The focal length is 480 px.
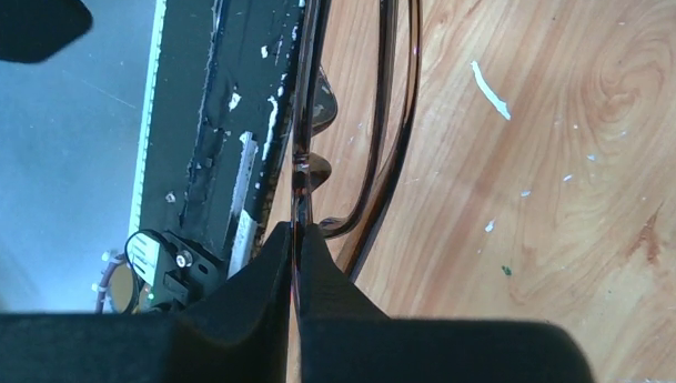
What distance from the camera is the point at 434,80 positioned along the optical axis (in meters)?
0.256

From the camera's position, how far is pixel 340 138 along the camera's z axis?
0.295 m

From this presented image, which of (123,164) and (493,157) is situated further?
(123,164)

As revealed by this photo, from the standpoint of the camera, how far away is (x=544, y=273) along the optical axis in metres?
0.251

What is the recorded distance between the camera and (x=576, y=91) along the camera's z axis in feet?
0.732

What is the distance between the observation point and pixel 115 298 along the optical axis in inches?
18.43

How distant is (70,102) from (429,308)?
372 millimetres

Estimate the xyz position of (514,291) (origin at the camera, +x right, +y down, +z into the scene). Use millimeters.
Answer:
(95, 53, 262)

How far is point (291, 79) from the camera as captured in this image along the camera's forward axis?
12.08 inches

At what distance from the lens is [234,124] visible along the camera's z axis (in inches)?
13.32

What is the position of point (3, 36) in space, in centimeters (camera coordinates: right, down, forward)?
(-4.8, -2.2, 6.5)

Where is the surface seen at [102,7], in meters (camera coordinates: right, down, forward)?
(-0.195, -0.153, 0.381)

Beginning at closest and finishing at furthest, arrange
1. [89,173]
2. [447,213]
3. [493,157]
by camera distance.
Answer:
1. [493,157]
2. [447,213]
3. [89,173]

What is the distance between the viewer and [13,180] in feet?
1.746

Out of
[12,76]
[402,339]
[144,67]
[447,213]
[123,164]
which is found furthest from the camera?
[12,76]

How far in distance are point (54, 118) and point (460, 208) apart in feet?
1.327

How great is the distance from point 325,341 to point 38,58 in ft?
0.214

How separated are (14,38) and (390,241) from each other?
0.247 m

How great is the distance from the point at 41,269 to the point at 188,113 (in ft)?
1.108

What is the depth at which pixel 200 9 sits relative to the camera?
0.326 m

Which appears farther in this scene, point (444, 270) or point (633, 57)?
point (444, 270)

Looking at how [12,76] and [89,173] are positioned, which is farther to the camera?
[12,76]
